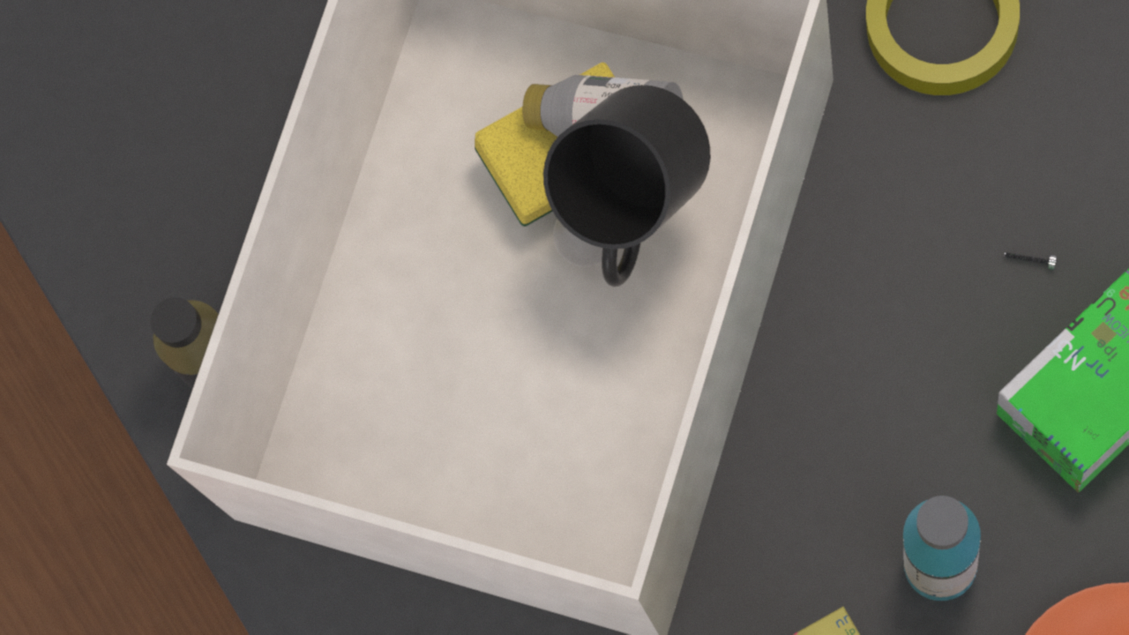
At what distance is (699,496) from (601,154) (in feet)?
0.748

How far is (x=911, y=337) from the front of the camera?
5.830ft

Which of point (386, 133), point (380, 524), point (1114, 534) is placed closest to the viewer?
point (380, 524)

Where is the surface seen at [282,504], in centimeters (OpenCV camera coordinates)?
(-17.2, 11.4, 165.2)

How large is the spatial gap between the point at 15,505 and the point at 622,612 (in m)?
1.005

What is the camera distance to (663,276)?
1.807 m

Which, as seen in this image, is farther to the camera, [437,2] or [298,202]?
[437,2]

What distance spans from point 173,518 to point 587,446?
798 millimetres

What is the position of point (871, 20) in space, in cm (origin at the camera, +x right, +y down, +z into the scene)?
(20.6, -19.9, 181.4)

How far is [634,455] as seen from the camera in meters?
1.776

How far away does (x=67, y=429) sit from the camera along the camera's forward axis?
2.515 metres

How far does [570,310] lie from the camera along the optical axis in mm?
1808

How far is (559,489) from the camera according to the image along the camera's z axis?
5.828ft

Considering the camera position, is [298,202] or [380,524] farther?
[298,202]

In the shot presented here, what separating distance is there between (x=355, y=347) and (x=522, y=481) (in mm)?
149

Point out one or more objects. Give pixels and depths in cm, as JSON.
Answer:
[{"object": "bolt", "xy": [1035, 259], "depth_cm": 177.4}, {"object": "mug", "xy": [626, 172], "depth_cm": 173.3}]

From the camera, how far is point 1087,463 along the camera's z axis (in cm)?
168.0

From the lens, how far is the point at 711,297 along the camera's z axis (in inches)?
70.80
